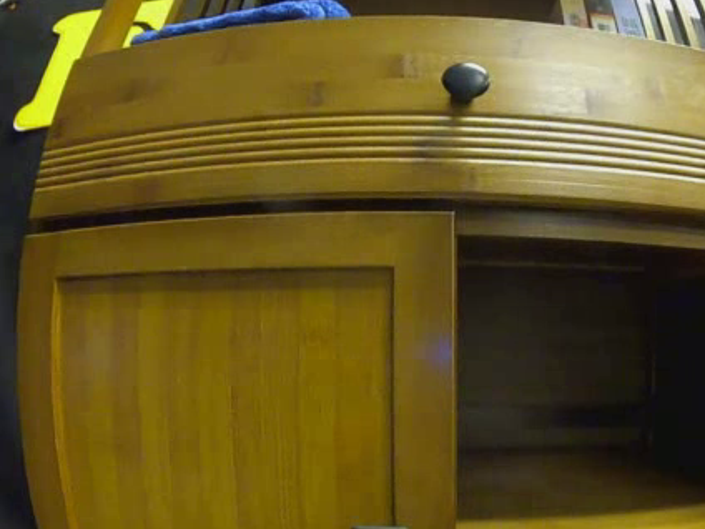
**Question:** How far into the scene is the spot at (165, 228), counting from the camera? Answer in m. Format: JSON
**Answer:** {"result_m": 0.307}

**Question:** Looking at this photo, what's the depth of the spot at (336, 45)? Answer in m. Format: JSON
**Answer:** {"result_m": 0.327}

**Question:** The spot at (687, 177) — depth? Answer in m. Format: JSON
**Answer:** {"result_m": 0.275}

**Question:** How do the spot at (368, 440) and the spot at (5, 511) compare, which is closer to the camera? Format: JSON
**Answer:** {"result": "spot at (368, 440)"}

